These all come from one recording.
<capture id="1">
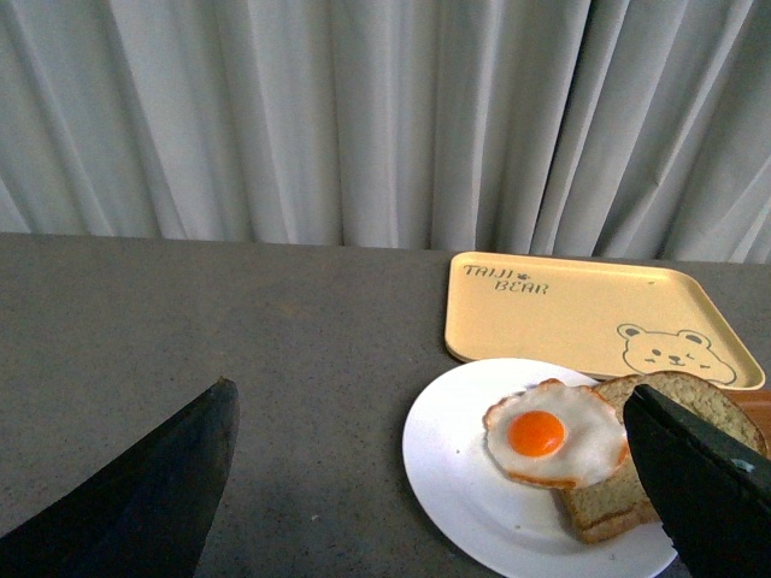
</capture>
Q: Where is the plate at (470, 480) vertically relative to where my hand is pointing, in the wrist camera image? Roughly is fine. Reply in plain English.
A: Aligning the fingers with the plate at (470, 480), as seen in the wrist camera, takes a vertical move of 0.23 m down.
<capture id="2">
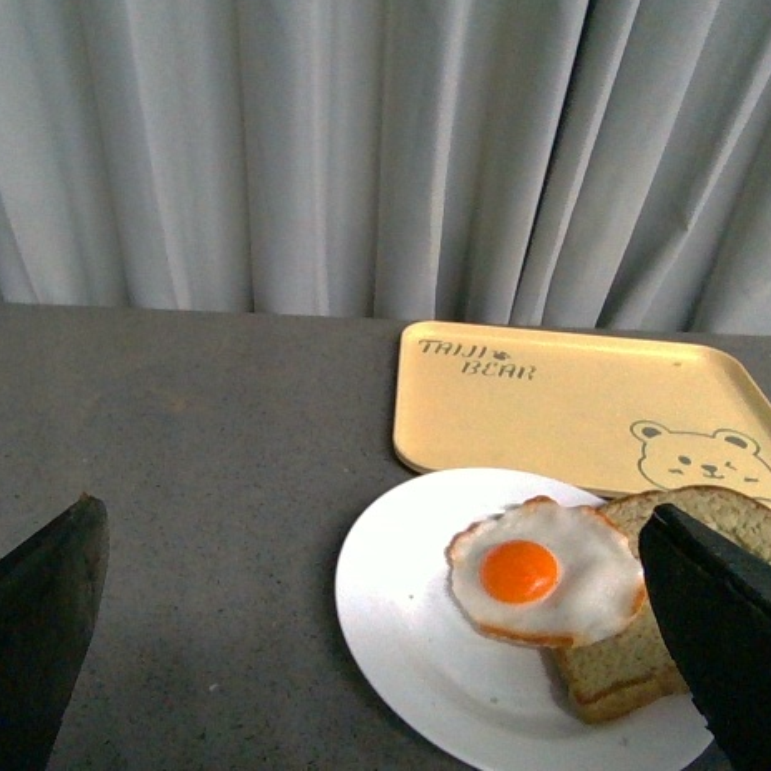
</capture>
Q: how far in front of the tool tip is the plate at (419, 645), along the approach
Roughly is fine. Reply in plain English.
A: Only counting the approach direction, the plate at (419, 645) is forward of the fingertip plane by 0.16 m.
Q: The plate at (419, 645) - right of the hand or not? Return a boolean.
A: True
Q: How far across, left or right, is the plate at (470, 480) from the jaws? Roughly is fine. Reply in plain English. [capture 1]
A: The lateral shift required before the jaws line up with the plate at (470, 480) is 0.06 m to the right.
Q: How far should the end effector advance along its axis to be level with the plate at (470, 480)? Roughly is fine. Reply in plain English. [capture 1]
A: The approach depth from the fingertips to the plate at (470, 480) is about 0.17 m.
